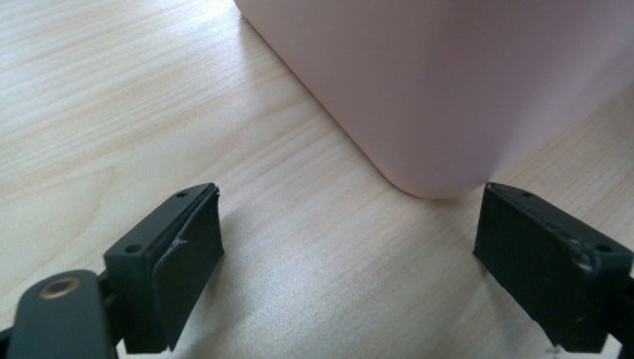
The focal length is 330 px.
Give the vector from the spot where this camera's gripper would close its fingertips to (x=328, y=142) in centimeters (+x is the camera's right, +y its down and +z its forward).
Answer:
(-0.6, -2.1, 0.7)

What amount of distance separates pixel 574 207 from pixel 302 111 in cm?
10.0

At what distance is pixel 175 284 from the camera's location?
68mm

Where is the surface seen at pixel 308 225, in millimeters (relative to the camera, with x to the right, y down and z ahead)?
(-3, 15, 105)

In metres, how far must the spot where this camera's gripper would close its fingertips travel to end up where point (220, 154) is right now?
0.048

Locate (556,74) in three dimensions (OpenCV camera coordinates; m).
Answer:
(0.049, -0.021, 0.065)

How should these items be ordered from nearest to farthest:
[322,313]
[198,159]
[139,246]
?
[139,246], [322,313], [198,159]

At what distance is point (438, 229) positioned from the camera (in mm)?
104

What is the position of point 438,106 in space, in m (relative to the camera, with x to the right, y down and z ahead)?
(0.025, -0.015, 0.067)

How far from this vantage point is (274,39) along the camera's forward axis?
122mm

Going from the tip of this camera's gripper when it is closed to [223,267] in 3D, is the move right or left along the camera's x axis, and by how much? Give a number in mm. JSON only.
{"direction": "left", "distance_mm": 38}

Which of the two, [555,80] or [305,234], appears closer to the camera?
[555,80]

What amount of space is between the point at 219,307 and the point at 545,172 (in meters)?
0.117

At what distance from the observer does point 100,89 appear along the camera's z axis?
13.5 cm

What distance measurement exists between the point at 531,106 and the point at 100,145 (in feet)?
0.455

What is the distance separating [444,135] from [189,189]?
0.068 m

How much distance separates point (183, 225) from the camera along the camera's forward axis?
0.073 m

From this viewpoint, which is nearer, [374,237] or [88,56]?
[374,237]

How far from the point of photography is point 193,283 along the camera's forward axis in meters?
0.075

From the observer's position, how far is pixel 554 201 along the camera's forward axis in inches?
4.26

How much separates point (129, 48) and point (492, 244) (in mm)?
164

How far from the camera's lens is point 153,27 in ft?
0.502

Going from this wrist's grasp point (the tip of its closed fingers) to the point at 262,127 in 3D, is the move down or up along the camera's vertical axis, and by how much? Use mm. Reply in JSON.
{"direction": "up", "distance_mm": 27}

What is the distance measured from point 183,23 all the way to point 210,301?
13.0 centimetres

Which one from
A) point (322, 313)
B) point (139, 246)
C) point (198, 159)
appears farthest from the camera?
point (198, 159)

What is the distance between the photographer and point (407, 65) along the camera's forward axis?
63 millimetres

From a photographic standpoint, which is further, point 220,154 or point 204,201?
point 220,154
